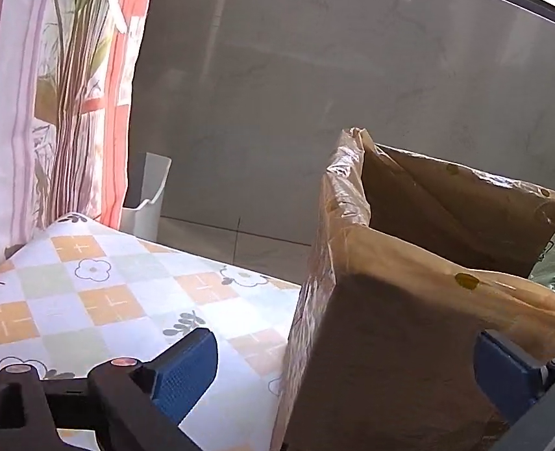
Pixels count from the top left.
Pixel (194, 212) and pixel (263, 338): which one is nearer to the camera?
pixel (263, 338)
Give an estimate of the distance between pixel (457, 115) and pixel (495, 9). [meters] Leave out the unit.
0.379
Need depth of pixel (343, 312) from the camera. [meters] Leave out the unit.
0.203
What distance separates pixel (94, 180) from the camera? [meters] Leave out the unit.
0.708
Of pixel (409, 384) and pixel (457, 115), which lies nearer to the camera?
pixel (409, 384)
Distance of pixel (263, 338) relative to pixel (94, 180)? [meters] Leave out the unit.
0.401
